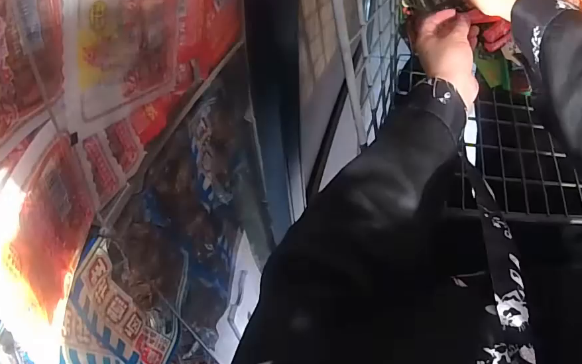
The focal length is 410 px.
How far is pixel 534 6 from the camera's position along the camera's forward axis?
0.283 m

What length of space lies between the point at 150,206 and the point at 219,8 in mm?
137

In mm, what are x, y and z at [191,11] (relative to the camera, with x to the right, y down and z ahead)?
(-68, -100, 234)

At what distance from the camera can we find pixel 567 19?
0.856ft

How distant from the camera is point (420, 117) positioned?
13.60 inches

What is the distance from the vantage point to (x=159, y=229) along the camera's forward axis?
0.261m

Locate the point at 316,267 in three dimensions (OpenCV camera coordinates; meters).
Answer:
(0.017, 0.061, 0.293)

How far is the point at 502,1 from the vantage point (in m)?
0.313

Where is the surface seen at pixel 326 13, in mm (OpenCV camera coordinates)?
(39, -229, 530)

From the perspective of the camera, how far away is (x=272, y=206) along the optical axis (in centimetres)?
45.5

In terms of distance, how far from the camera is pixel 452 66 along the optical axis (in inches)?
14.43

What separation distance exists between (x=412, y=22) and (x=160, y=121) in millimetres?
389

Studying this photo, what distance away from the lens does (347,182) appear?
33.2 cm

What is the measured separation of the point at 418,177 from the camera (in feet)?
1.053
